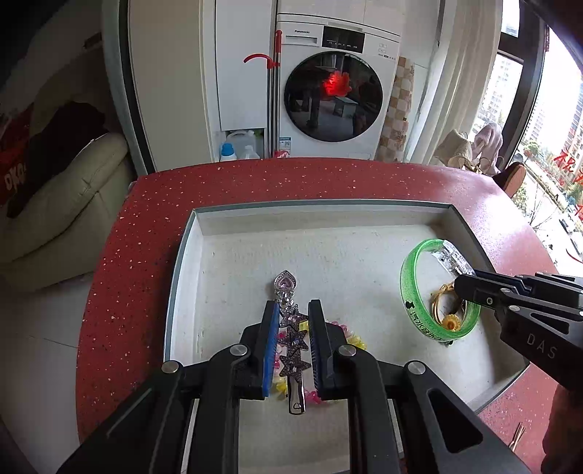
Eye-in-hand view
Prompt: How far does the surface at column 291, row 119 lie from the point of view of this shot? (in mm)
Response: About 949 mm.

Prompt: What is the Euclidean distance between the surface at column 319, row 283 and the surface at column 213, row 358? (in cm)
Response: About 12.4 cm.

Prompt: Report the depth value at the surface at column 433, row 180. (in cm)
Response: About 31.8 cm.

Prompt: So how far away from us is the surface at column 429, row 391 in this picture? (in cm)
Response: About 5.3 cm.

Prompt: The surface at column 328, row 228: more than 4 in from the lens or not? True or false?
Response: True.

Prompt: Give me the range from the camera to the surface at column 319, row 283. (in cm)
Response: About 18.4 cm.

